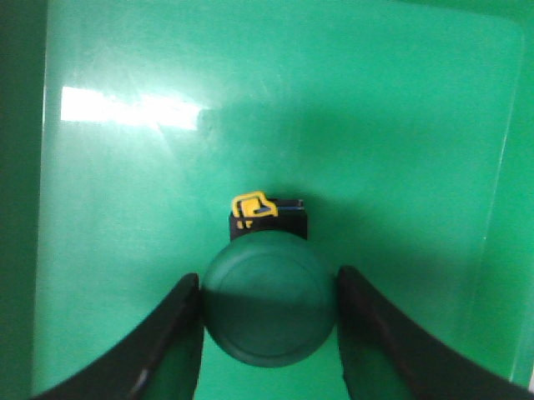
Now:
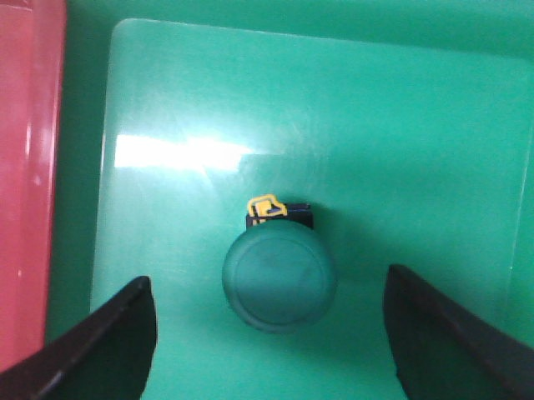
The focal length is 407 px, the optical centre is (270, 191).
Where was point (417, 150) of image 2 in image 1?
[396, 115]
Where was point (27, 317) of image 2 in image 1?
out of view
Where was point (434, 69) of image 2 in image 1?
[416, 26]
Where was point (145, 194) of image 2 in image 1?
[96, 163]
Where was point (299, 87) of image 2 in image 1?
[269, 43]
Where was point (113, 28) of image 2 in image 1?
out of view
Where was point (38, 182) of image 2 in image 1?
out of view
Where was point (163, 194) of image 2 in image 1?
[116, 163]
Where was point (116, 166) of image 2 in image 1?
[60, 129]
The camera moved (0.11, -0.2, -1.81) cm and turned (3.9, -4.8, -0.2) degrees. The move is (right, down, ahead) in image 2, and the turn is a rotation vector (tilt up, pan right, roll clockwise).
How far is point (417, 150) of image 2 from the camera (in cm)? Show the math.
Match in image 1: (396, 115)
Lens distortion: small
Without the rotation = (396, 115) rotated by (-3.9, 4.8, 0.2) degrees = (433, 142)
Disparity in x = 433 − 417 = 16 px
Pixels from centre = 433 − 270 = 163 px
Depth = (focal length × move right − pixels from centre × move ahead) / disparity = (407 × 0.11 − 163 × (-1.81)) / 16 = (44.77 − (-295.03)) / 16 = 339.8 / 16 = 21.2 cm
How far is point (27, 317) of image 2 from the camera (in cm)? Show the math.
Match in image 1: out of view, so can't triangulate
Estimated depth ≈ 17.8 cm
